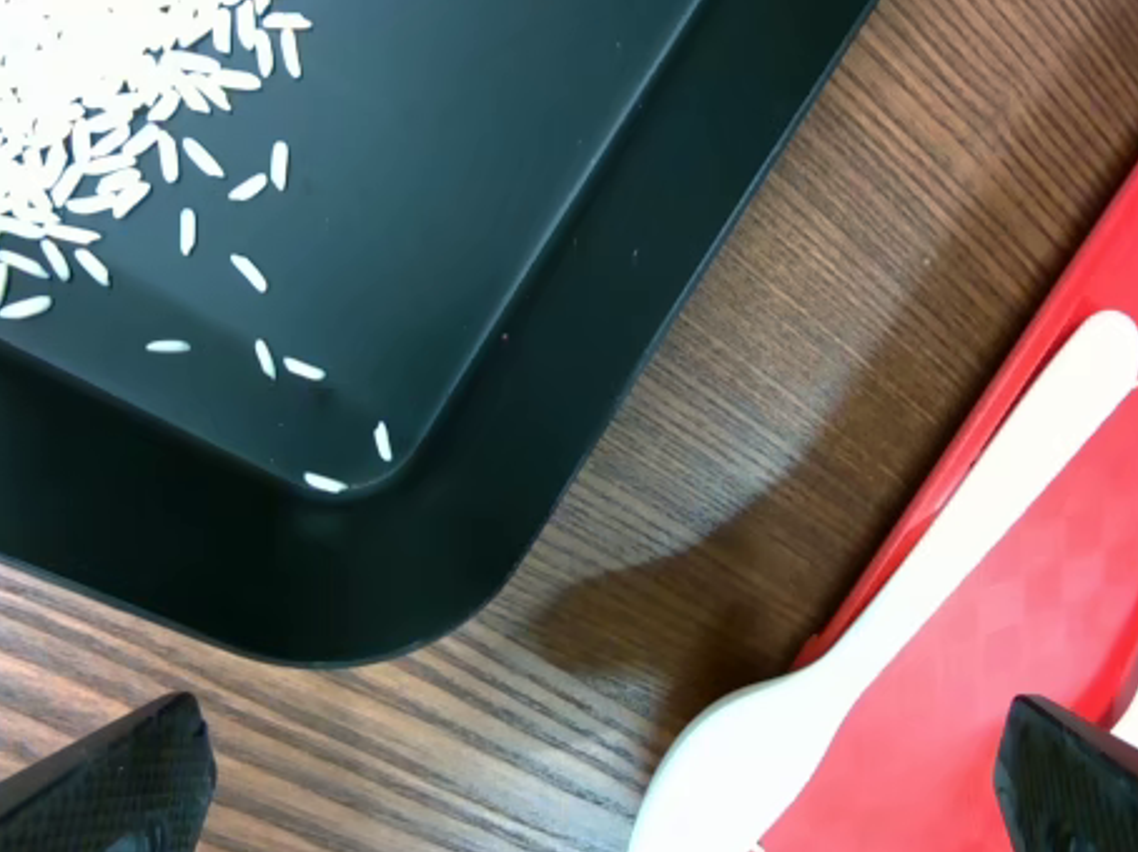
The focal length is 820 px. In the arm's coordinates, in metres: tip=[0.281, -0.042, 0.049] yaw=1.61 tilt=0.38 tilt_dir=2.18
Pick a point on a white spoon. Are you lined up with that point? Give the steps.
White spoon: pixel (740, 763)
Spot straight below the gripper: (501, 547)
Gap right in the picture ≈ 0.038 m
Gap up in the picture ≈ -0.037 m
Picture right, in the arm's axes = (cos(yaw), sin(yaw)) = (cos(1.61), sin(1.61)) = (-0.039, 0.999)
Picture up, in the arm's axes = (-sin(yaw), cos(yaw)) = (-0.999, -0.039)
Move = gap right · picture right + gap up · picture up = 0.038 · (-0.039, 0.999) + (-0.037) · (-0.999, -0.039) = (0.035, 0.039) m
Target = tip + move = (0.281, -0.042) + (0.035, 0.039) = (0.316, -0.003) m
Length of the move = √(0.035² + 0.039²) = 0.052 m
Lined up (within 0.02 m)? 0.052 ≥ 0.02, so no
